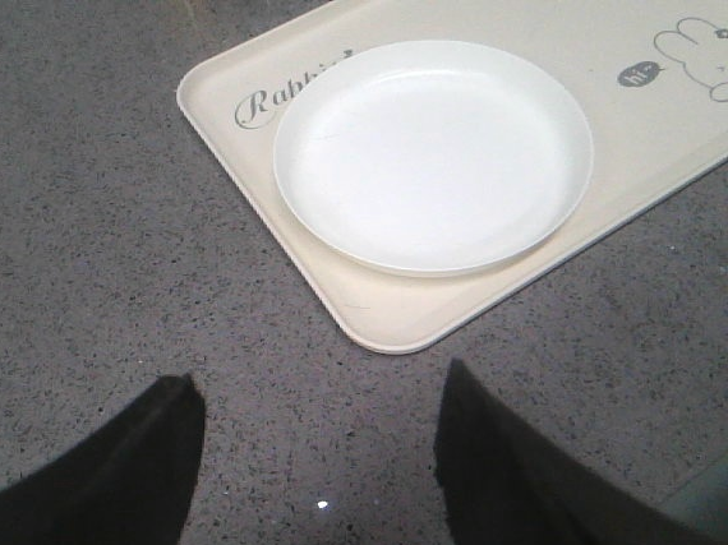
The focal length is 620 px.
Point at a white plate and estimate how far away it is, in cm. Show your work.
Pixel: (431, 158)
Edges: (275, 158), (591, 158)
Span in the image = 591 - 275 = 316 px
True span ≈ 18.1 cm
Depth = focal length × true span / span in the image = 620 × 18.1 / 316 = 35.5 cm
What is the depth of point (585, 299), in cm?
32.4
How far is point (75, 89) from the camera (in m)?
0.463
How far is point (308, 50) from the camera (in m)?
0.454
